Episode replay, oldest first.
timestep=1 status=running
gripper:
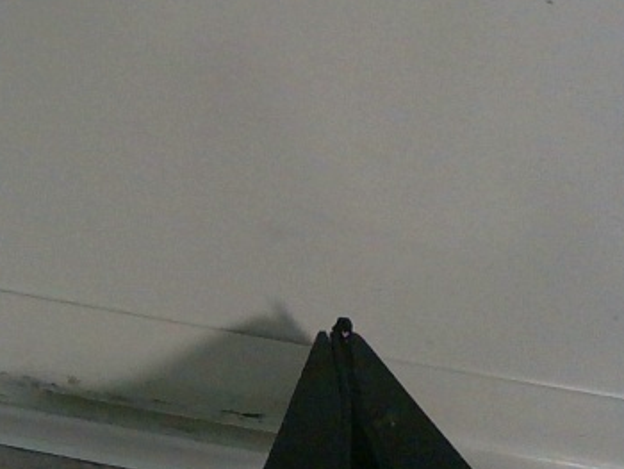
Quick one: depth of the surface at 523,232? about 13.5cm
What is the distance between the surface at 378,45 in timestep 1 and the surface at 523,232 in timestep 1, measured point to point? about 5.8cm
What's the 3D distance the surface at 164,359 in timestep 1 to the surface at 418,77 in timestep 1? about 8.8cm
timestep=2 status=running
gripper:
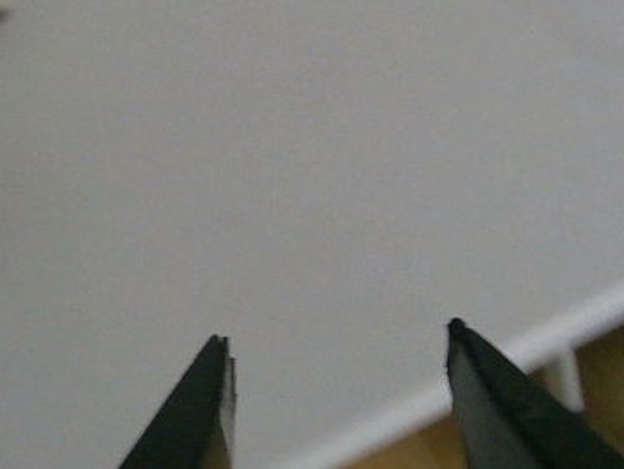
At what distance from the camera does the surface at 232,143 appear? about 36.3cm
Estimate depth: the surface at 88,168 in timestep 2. about 35.0cm
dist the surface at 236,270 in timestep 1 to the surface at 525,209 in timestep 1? about 5.8cm
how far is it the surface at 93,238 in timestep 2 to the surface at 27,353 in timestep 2 about 6.1cm
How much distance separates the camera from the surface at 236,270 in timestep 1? about 11.9cm
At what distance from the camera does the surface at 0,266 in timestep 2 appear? about 32.3cm
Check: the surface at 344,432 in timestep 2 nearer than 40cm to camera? yes
